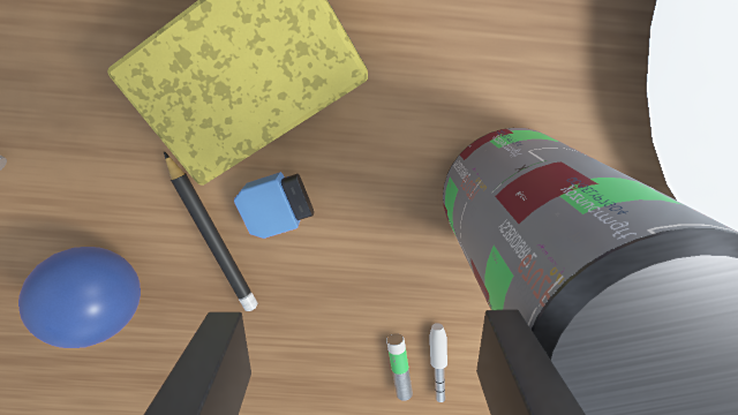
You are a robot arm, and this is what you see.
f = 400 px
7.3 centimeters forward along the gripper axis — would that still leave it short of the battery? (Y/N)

Y.

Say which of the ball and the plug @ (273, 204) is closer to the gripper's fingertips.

The plug.

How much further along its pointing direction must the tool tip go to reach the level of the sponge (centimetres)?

Approx. 8.1 centimeters.

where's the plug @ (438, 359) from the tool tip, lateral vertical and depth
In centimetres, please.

Right 4.4 centimeters; down 10.4 centimeters; forward 9.8 centimeters.

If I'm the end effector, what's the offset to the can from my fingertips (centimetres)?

Right 5.3 centimeters; up 2.6 centimeters; back 0.7 centimeters.

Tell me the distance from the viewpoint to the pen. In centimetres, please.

Approx. 20.9 centimeters.

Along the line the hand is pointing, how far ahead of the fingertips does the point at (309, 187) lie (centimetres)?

Approx. 11.2 centimeters.

